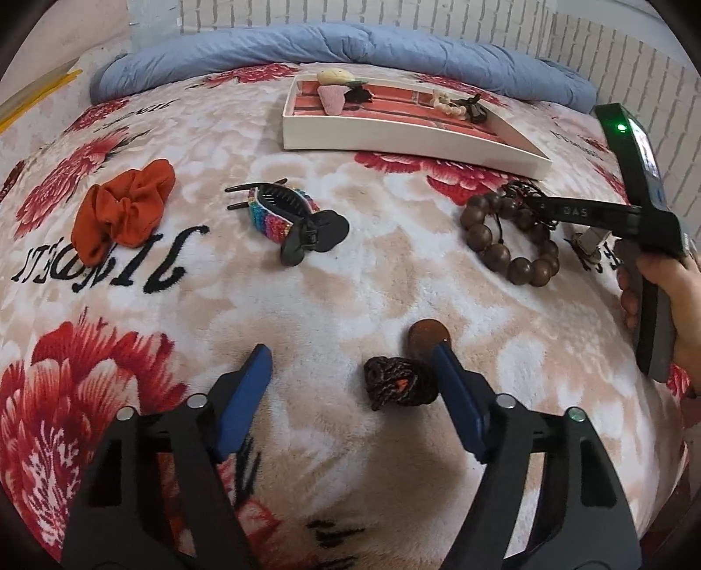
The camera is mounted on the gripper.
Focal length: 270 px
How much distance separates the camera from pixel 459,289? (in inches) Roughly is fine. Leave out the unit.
6

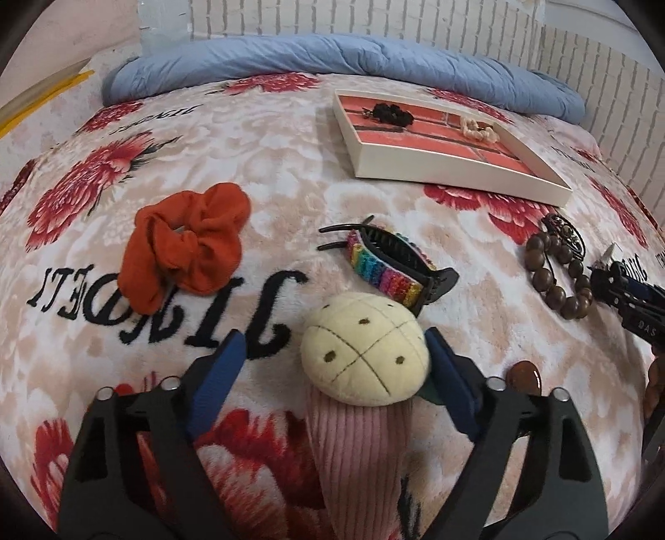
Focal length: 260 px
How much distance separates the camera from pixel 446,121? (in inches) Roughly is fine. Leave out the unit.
15

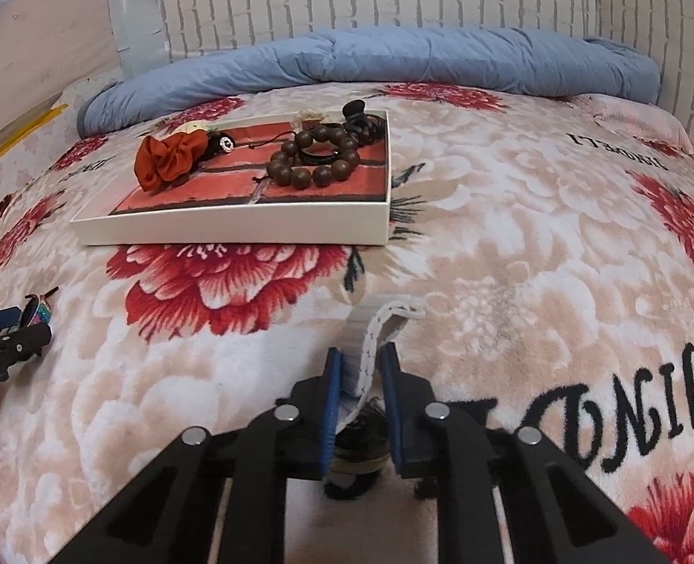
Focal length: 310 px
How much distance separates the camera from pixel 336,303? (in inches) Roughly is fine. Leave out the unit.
7

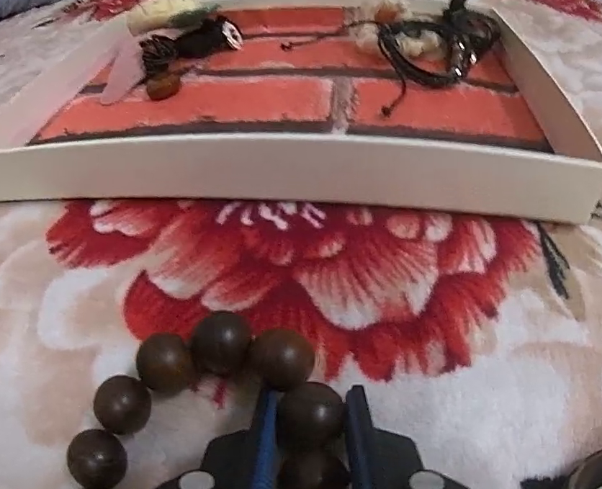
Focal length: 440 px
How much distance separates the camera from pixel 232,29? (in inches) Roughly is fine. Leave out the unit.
13

